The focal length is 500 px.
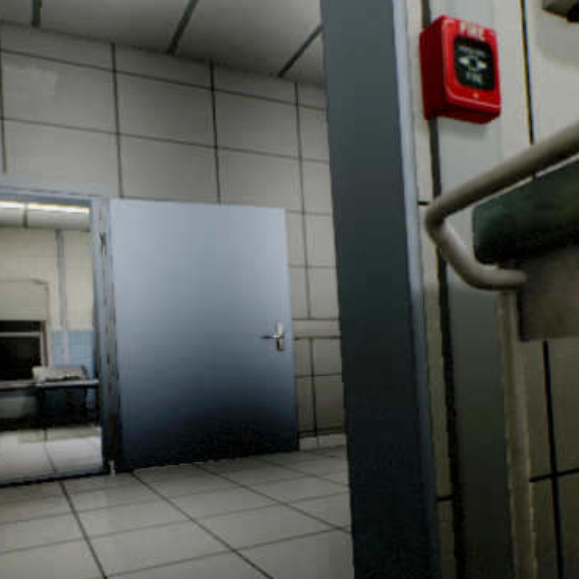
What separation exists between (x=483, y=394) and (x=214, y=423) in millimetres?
3144

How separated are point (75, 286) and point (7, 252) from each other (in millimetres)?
1179

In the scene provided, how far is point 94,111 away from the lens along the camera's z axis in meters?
3.91

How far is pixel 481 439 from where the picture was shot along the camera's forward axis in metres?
0.85

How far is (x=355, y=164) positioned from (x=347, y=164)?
0.03 m

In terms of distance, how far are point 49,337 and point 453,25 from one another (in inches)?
324

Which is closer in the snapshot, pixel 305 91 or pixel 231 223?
pixel 231 223

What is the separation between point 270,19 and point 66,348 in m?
6.03

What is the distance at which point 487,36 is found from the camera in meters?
0.95

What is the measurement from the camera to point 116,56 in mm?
4076

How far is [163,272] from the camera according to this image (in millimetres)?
3801

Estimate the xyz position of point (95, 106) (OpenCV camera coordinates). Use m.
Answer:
(-1.49, -1.36, 3.92)

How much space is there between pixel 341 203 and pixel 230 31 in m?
3.60

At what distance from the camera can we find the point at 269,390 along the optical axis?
13.1ft

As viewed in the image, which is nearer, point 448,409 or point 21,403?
point 448,409

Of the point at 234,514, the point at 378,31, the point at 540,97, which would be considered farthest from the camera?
the point at 234,514

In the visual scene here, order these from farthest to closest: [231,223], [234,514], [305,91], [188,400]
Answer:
1. [305,91]
2. [231,223]
3. [188,400]
4. [234,514]

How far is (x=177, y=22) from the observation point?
395cm

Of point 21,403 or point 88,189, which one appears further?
point 21,403

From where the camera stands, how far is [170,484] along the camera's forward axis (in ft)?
9.92

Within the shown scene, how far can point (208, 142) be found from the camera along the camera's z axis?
14.3 ft

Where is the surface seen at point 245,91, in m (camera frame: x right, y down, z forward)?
(-0.41, -1.66, 4.62)

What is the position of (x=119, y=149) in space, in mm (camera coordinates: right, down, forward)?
(-1334, -1060, 3951)
